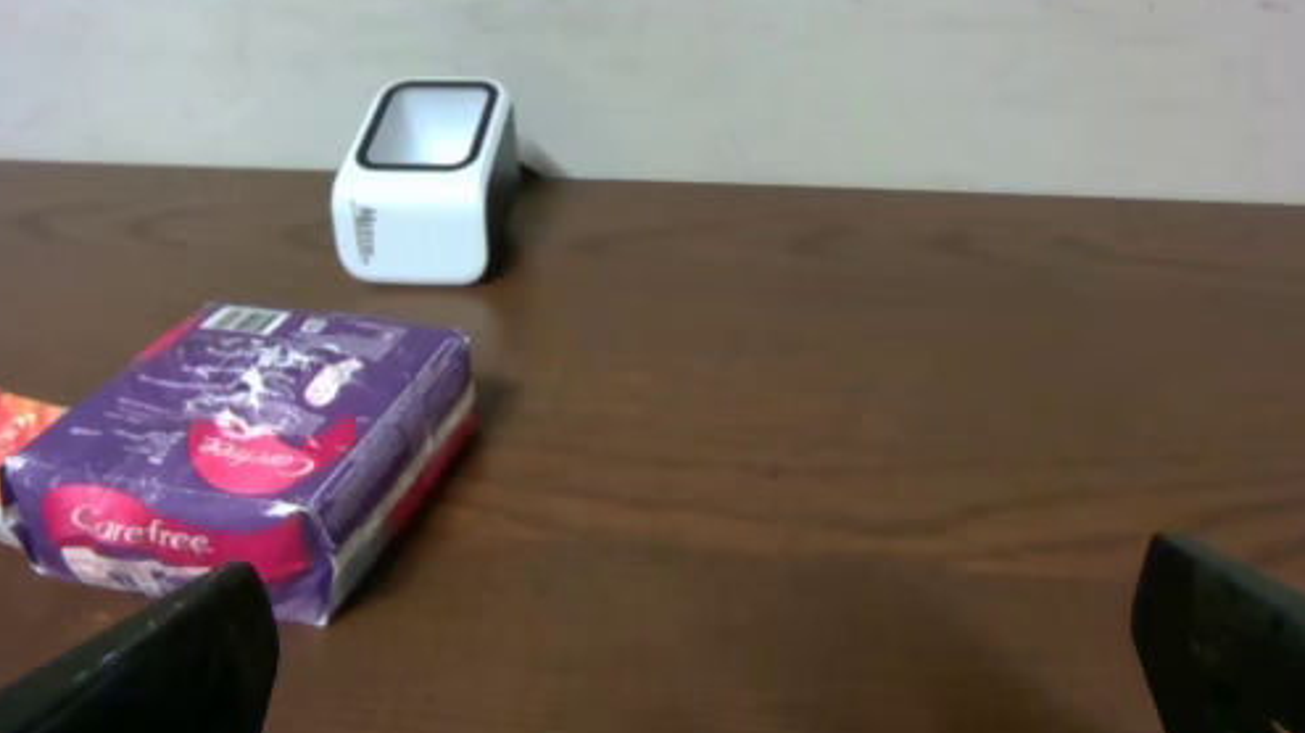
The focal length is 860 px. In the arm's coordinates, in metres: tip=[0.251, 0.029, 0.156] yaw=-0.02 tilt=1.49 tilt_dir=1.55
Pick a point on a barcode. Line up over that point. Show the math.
Barcode: pixel (238, 317)
Where the gripper would land: below the picture
Offset right in the picture ≈ -0.188 m
Offset up in the picture ≈ 0.239 m
Picture right, in the arm's axes = (cos(yaw), sin(yaw)) = (cos(-0.02), sin(-0.02)) = (1.000, -0.020)
Picture up, in the arm's axes = (-sin(yaw), cos(yaw)) = (0.020, 1.000)
Move = offset right × picture right + offset up × picture up = -0.188 × (1.000, -0.020) + 0.239 × (0.020, 1.000) = (-0.183, 0.243) m
New position = tip + move = (0.251, 0.029) + (-0.183, 0.243) = (0.068, 0.272) m
Distance to move = √((-0.183)² + 0.243²) = 0.304 m
Already lined up (within 0.02 m)? 0.304 ≥ 0.02, so no
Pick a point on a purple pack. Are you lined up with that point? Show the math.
Purple pack: pixel (257, 452)
Where the gripper would land: below the picture
Offset right in the picture ≈ -0.144 m
Offset up in the picture ≈ 0.155 m
Picture right, in the arm's axes = (cos(yaw), sin(yaw)) = (cos(-0.02), sin(-0.02)) = (1.000, -0.020)
Picture up, in the arm's axes = (-sin(yaw), cos(yaw)) = (0.020, 1.000)
Move = offset right × picture right + offset up × picture up = -0.144 × (1.000, -0.020) + 0.155 × (0.020, 1.000) = (-0.141, 0.158) m
New position = tip + move = (0.251, 0.029) + (-0.141, 0.158) = (0.110, 0.187) m
Distance to move = √((-0.141)² + 0.158²) = 0.212 m
Lined up (within 0.02 m)? 0.212 ≥ 0.02, so no
